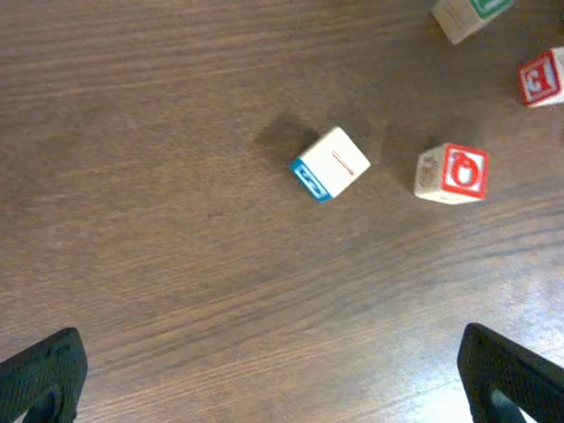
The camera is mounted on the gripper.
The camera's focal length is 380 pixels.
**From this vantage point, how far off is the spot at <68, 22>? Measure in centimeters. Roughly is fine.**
That's 23 centimeters.

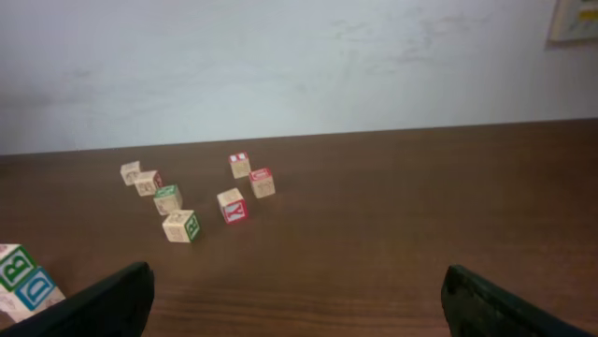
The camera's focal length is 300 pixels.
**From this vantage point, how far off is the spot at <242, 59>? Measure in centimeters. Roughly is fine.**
That's 58 centimeters.

